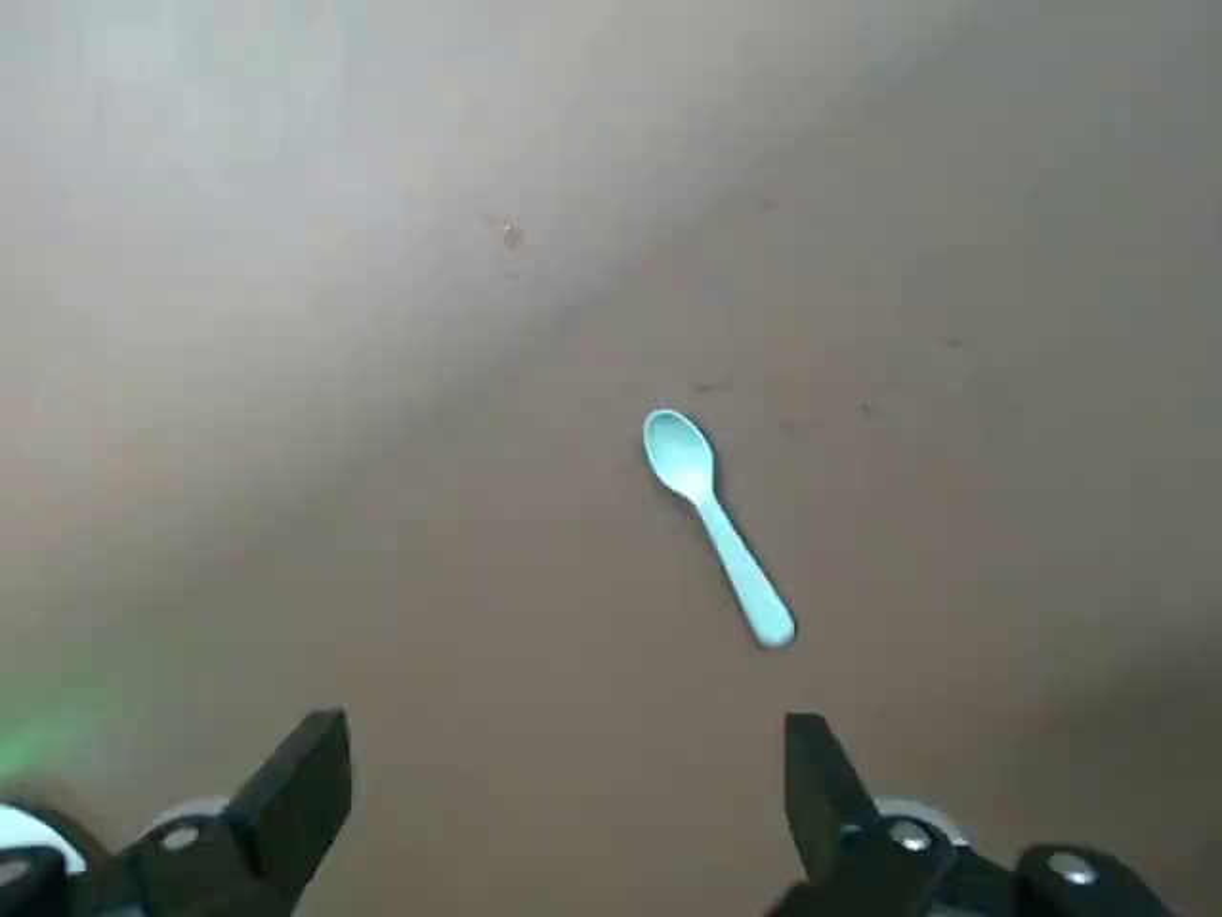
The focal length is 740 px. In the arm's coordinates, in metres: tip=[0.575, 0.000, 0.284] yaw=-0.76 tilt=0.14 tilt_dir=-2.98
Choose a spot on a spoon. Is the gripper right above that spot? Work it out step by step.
Spoon: pixel (676, 447)
Where the gripper would land: (640, 448)
Error right in the picture ≈ 0.021 m
Error up in the picture ≈ 0.002 m
Picture right, in the arm's axes = (cos(yaw), sin(yaw)) = (cos(-0.76), sin(-0.76)) = (0.725, -0.689)
Picture up, in the arm's axes = (-sin(yaw), cos(yaw)) = (0.689, 0.725)
Move = error right * picture right + error up * picture up = 0.021 * (0.725, -0.689) + 0.002 * (0.689, 0.725) = (0.017, -0.013) m
Target = tip + move = (0.575, 0.000) + (0.017, -0.013) = (0.592, -0.013) m
Distance to move = sqrt(0.017^2 + (-0.013)^2) = 0.021 m
Lined up (within 0.02 m)? 0.021 >= 0.02, so no
